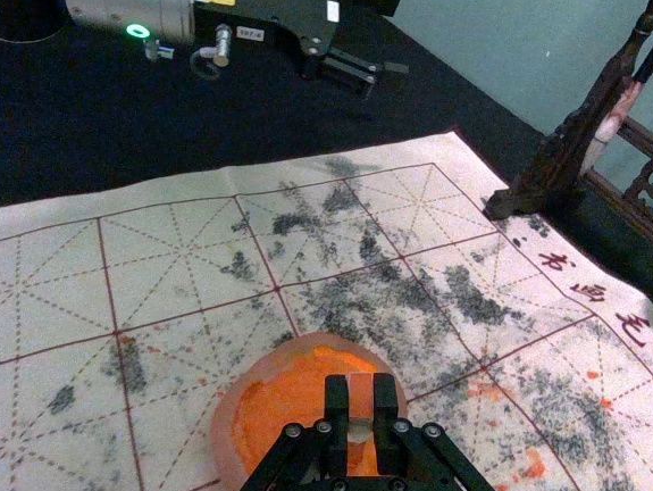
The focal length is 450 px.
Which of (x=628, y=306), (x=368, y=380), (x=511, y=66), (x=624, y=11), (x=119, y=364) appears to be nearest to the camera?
(x=368, y=380)

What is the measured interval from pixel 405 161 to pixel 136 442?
320mm

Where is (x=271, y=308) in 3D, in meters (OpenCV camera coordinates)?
(-0.035, 0.040, 0.288)

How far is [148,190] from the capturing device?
35.2cm

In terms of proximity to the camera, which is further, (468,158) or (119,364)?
(468,158)

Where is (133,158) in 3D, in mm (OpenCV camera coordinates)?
(-162, -73, 378)

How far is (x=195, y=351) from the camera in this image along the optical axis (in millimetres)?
260

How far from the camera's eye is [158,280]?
292 mm

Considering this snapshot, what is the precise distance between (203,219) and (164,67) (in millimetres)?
256

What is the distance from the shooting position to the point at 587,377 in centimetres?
26.9

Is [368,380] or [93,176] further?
[93,176]

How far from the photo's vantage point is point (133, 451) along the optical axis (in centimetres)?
21.8

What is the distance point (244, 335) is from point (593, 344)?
22.4 centimetres

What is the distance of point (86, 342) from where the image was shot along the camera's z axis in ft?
0.838

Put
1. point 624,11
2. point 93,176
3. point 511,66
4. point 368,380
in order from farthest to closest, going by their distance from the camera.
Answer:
point 511,66 → point 624,11 → point 93,176 → point 368,380

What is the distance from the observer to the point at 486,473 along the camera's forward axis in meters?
0.226

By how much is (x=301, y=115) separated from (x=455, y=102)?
0.638 feet

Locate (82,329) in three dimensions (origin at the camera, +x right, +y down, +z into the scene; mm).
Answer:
(-142, 48, 261)

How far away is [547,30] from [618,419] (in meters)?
0.402

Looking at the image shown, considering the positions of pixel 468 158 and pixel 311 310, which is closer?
pixel 311 310

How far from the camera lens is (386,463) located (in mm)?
137

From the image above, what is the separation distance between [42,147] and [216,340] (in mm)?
244

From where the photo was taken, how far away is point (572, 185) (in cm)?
36.1
